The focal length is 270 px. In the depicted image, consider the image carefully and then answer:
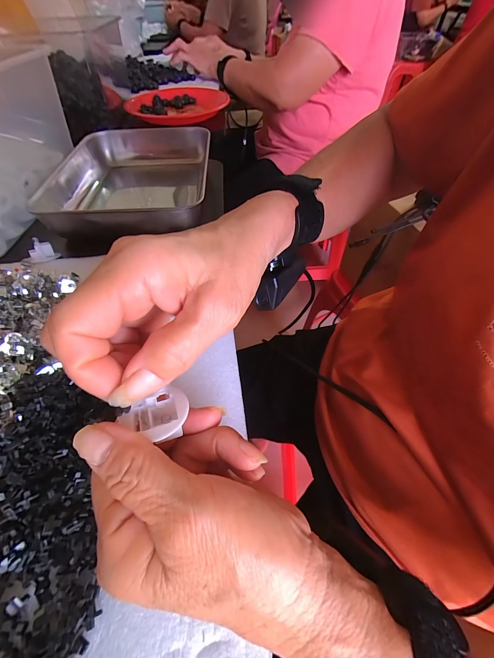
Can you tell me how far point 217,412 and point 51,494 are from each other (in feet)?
0.347

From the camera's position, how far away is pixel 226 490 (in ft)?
0.356

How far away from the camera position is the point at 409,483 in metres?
0.212

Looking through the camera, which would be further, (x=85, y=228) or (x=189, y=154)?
(x=189, y=154)

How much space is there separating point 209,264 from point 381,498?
23.7cm

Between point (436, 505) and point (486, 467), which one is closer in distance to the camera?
point (486, 467)

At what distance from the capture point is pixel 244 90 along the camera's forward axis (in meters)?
0.740

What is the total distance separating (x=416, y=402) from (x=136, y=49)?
1.433 meters

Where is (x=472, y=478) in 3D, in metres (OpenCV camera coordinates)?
(0.146, 0.097, 0.175)

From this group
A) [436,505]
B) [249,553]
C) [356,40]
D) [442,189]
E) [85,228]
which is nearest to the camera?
[249,553]

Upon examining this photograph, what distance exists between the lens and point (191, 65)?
2.675ft

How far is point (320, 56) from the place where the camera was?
0.641m

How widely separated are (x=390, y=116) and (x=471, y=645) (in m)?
0.342

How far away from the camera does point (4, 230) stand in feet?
1.063

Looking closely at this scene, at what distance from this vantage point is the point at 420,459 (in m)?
0.207

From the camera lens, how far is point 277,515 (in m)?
0.112

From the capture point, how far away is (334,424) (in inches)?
10.74

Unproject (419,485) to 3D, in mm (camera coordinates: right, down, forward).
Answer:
(132, 120, 207)

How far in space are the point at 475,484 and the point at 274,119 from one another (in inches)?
36.66

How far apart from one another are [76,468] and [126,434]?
8.2cm

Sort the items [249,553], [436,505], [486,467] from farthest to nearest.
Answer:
1. [436,505]
2. [486,467]
3. [249,553]

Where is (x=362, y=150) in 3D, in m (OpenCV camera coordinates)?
(0.097, -0.150, 0.227)

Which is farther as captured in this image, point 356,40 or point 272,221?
point 356,40
